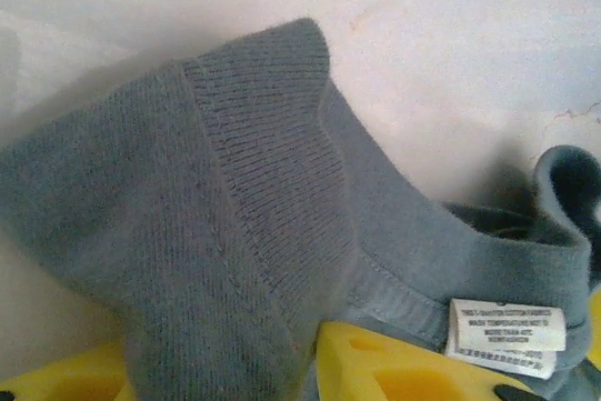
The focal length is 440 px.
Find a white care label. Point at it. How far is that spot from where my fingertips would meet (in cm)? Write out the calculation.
Where the fingertips would meet: at (253, 344), depth ≈ 9.4 cm
White care label: at (507, 336), depth ≈ 10.6 cm
Ahead = object depth − fingertip depth = 10.6 − 9.4 = 1.2 cm
Right of the fingertips ≈ 6.2 cm
Down from the fingertips ≈ 0.3 cm
Distance = √(ahead² + right² + down²) = √(1.2² + 6.2² + 0.3²) = 6.3 cm
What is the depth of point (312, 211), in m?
0.084
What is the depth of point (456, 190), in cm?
15.5
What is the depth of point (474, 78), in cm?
14.9
